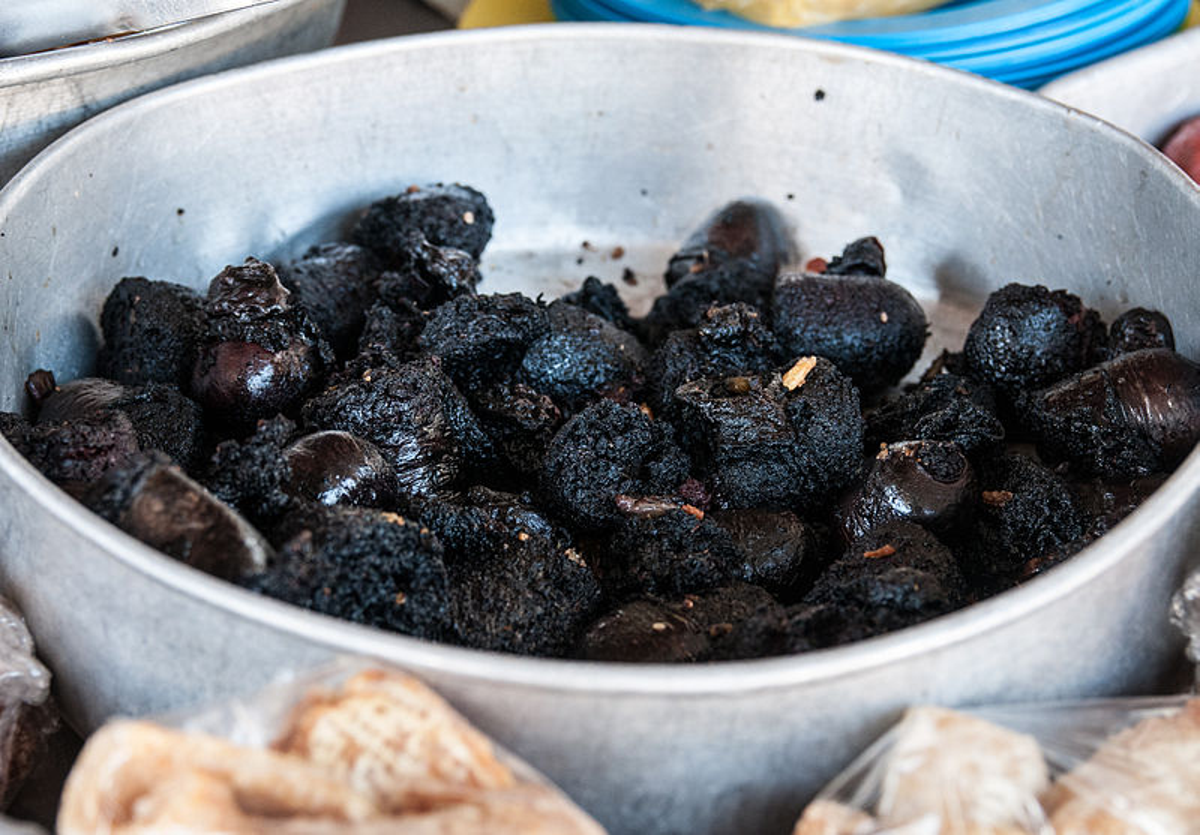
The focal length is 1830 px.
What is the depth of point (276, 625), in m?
0.582
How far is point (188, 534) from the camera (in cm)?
64.8
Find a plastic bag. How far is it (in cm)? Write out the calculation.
Position in the image: (311, 766)
Edge pixels: (72, 771), (599, 829)
Span in pixels = √((599 − 72)² + (829 − 771)²) = 530 px
Real span ≈ 16.0 cm
Depth = focal length × real span / span in pixels = 1830 × 16.0 / 530 = 55.2 cm
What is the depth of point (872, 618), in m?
0.665
